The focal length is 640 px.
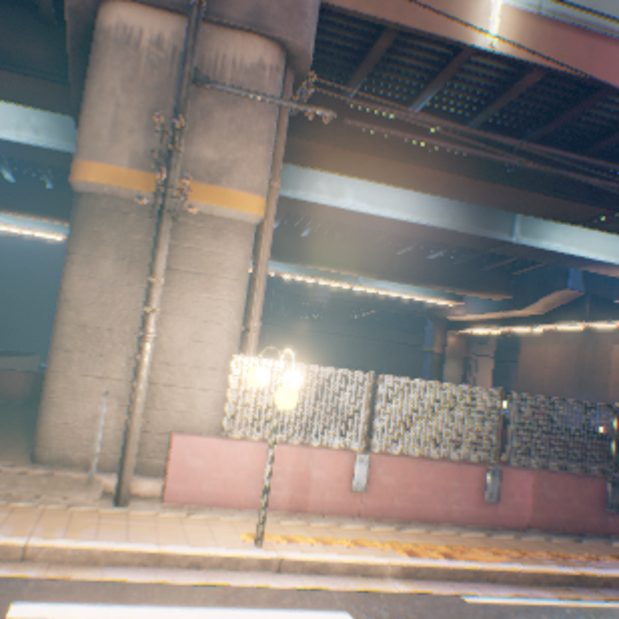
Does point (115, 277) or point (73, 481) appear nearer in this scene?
point (73, 481)

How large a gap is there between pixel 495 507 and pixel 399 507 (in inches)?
67.5

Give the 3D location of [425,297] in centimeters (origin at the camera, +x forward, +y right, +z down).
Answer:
(4099, 741, -78)

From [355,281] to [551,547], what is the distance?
30.3 meters

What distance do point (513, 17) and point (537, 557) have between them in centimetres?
1093

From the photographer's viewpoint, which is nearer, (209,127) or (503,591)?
(503,591)

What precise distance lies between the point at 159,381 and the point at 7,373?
32.9 feet

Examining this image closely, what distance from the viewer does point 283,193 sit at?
21.4 m

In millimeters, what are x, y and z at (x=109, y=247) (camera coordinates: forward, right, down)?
(10572, -3307, -1027)

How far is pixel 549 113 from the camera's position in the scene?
16535mm

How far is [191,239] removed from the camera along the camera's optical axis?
10943 mm

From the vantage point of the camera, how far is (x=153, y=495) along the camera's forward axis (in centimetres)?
947

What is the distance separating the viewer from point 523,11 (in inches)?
545

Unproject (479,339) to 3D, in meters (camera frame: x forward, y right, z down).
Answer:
(59.98, 15.91, 2.79)

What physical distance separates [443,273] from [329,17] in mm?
23099

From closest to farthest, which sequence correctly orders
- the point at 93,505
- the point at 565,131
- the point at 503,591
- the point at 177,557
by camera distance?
1. the point at 177,557
2. the point at 503,591
3. the point at 93,505
4. the point at 565,131

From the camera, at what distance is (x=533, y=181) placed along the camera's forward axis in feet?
58.1

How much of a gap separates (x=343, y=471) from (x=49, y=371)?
4.98 meters

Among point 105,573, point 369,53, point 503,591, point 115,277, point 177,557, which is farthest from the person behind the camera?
point 369,53

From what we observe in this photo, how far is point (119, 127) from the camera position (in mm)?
10665

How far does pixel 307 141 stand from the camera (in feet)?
52.5

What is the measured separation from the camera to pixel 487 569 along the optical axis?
8.11m

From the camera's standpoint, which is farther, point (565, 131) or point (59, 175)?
point (59, 175)
